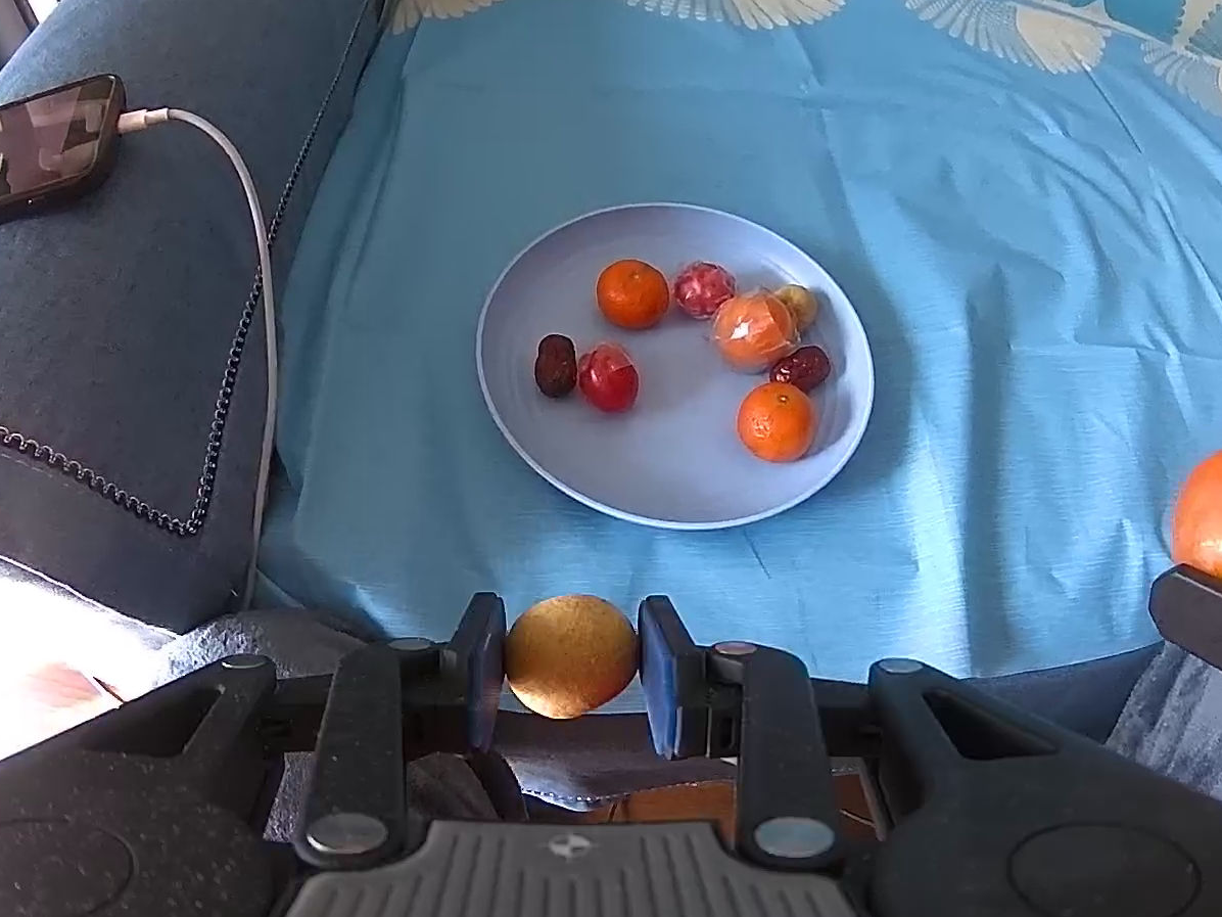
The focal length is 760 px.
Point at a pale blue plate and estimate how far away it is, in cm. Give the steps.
Location: (668, 462)
Edge pixels: (477, 367), (872, 367)
Span in pixels = 872 − 477 = 395 px
Physical span ≈ 19.9 cm
Distance = focal length × physical span / span in pixels = 760 × 19.9 / 395 = 38.3 cm
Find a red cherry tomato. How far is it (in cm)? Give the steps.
Location: (606, 375)
Edge pixels: (591, 350), (625, 410)
Span in pixels = √((625 − 591)² + (410 − 350)²) = 69 px
Physical span ≈ 3.3 cm
Distance = focal length × physical span / span in pixels = 760 × 3.3 / 69 = 36.3 cm
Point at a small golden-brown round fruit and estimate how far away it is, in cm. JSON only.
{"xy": [572, 647], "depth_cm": 13.2}
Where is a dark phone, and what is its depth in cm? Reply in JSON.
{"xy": [33, 153], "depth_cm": 24.8}
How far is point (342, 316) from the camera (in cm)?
38.8
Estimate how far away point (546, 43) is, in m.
0.545
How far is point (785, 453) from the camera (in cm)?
34.8
